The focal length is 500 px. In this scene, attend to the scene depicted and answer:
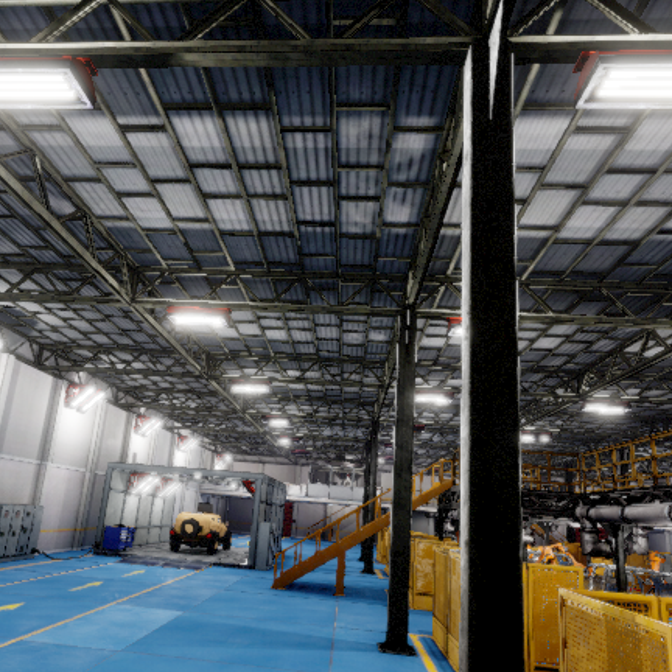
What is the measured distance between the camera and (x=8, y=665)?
7.26 metres

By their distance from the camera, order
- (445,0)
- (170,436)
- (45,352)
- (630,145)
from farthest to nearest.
(170,436) → (45,352) → (630,145) → (445,0)

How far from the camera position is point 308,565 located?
17.5 m

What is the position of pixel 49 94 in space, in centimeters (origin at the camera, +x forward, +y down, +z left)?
(644, -300, 363)

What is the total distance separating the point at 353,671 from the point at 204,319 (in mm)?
9100

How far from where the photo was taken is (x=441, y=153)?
9.10 metres

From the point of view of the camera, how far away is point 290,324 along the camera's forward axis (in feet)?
57.5

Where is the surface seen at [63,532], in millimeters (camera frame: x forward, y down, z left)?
(22683, 9716, 13498)

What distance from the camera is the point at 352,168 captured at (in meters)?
9.75

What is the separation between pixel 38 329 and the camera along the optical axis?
64.1 ft

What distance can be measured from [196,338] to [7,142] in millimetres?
10539

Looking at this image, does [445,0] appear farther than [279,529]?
No

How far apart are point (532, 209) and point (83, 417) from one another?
23020mm

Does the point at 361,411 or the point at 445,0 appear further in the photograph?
the point at 361,411

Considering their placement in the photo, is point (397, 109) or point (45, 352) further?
point (45, 352)

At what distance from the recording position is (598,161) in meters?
9.45

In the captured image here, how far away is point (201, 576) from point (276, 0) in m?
18.9

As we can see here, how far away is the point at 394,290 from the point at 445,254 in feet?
7.58

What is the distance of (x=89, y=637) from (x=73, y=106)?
9594 millimetres

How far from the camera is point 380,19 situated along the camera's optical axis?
7056 mm

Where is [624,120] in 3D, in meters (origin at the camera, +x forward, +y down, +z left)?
(8.59, -3.29, -4.47)

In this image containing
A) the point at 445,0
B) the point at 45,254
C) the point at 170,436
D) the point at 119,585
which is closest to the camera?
the point at 445,0

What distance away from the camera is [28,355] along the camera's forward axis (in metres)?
20.5
